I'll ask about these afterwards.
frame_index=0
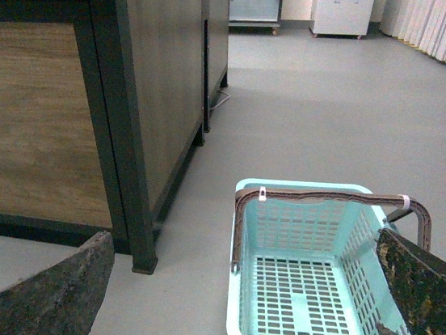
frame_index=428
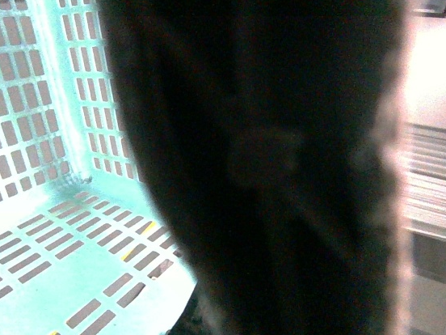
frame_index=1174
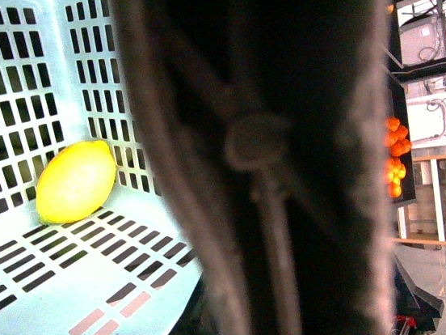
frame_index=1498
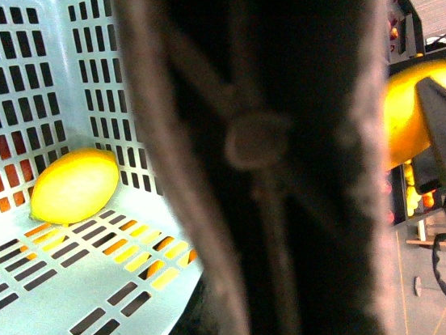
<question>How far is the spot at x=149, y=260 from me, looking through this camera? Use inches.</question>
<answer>10.3 in</answer>
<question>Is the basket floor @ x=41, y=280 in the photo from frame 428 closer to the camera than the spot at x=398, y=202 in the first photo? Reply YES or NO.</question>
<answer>YES</answer>
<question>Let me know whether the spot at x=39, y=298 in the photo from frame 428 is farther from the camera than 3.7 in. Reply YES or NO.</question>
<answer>YES</answer>
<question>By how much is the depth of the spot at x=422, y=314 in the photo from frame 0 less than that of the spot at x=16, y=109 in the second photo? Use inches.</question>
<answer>7.7 in</answer>
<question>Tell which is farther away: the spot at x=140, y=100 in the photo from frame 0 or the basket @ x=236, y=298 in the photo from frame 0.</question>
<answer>the spot at x=140, y=100 in the photo from frame 0</answer>
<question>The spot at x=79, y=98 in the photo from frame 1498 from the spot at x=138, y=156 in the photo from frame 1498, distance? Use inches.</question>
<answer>3.3 in</answer>
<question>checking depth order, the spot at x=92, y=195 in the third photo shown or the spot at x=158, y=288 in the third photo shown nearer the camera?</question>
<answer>the spot at x=158, y=288 in the third photo shown</answer>
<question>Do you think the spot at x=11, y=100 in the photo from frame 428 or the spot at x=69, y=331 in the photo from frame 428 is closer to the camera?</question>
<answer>the spot at x=69, y=331 in the photo from frame 428</answer>
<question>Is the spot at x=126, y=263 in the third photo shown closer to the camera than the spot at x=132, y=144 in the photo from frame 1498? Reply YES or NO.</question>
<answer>YES</answer>
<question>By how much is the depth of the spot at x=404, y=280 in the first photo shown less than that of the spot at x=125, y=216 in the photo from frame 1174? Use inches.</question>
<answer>9.1 in</answer>
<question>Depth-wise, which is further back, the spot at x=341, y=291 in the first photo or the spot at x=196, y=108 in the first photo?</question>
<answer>the spot at x=196, y=108 in the first photo</answer>
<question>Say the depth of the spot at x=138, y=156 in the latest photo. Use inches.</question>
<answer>12.2 in</answer>
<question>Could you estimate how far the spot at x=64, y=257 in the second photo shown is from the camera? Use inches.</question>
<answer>10.0 in</answer>
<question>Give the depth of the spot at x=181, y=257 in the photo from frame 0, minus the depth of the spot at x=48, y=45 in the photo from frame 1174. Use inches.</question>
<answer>19.0 in</answer>
